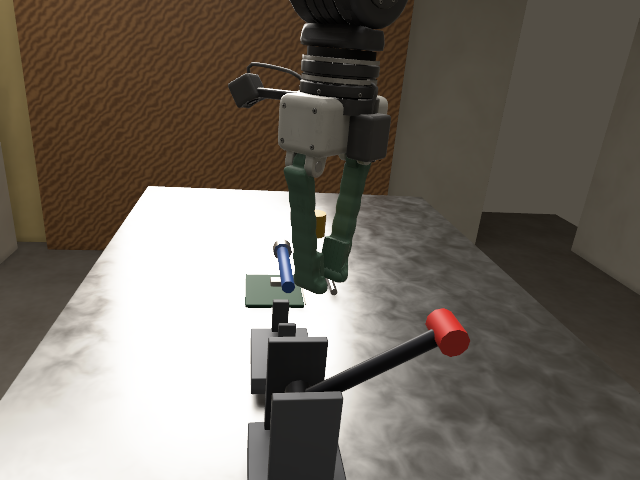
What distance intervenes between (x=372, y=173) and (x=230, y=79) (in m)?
1.082

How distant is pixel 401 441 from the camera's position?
67.0cm

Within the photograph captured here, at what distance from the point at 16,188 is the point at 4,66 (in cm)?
73.8

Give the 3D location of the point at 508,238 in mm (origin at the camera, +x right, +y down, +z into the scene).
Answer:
(1577, -13, 4046)

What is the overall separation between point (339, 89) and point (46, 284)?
2.834 m

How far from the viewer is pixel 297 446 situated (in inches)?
19.24

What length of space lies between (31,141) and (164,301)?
8.535 feet

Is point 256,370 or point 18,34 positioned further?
point 18,34

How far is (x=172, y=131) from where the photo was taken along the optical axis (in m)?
2.962

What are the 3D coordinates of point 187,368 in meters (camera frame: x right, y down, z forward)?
(-0.214, 0.207, 0.780)

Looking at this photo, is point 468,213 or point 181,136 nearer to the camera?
point 181,136

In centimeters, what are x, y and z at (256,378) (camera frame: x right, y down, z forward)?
(-9.5, 20.7, 72.4)

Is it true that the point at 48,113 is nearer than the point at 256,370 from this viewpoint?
No

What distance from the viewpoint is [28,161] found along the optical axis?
3.028 m

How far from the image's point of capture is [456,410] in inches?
29.06

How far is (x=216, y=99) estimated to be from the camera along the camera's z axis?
2.927 m

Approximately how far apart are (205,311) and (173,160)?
2.286m

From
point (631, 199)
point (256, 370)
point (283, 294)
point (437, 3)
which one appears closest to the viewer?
point (256, 370)

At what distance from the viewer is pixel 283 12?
2797 mm

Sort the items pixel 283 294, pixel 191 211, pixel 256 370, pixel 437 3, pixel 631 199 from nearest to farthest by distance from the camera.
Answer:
1. pixel 256 370
2. pixel 283 294
3. pixel 191 211
4. pixel 437 3
5. pixel 631 199

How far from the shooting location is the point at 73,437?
0.630 metres

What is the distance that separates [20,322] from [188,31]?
5.877ft

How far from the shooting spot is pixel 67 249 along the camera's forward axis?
3152mm
